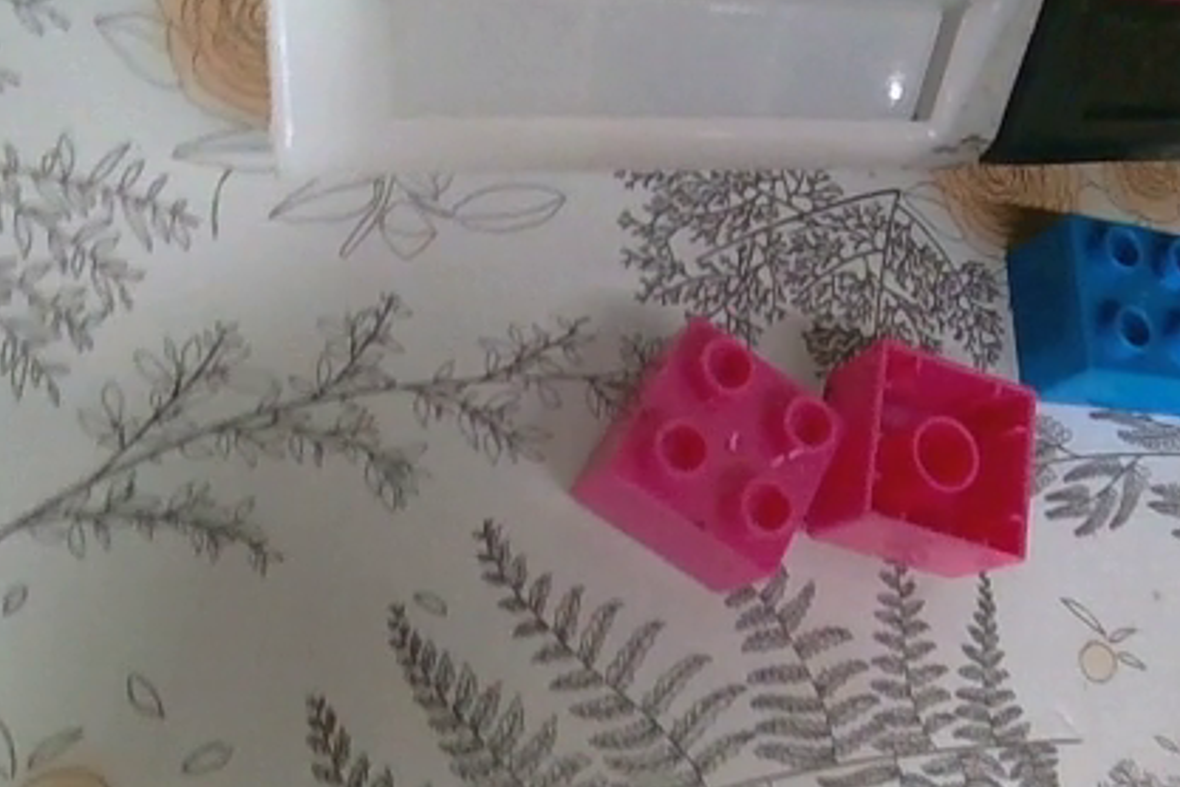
- Which is it in the photo: is the blue brick @ (1138,318) to the left or to the right of the small magenta-pink lego brick @ (708,471)?
= right
- The small magenta-pink lego brick @ (708,471) is the goal: which vertical direction on screen gets the blue brick @ (1138,318) there?
= down
- Would the gripper, opening to 5.9 centimeters, be wide enough for the small magenta-pink lego brick @ (708,471)?
= Yep.
